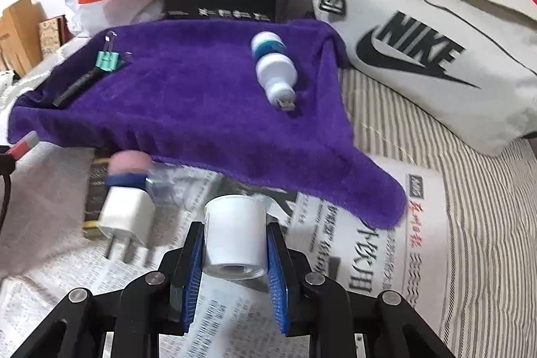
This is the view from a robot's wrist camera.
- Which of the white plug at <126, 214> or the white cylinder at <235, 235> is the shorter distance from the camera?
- It's the white cylinder.
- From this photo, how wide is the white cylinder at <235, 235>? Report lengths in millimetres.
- My estimate is 26 mm.
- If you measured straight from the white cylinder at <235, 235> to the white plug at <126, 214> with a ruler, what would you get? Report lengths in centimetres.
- I get 7.2 cm.
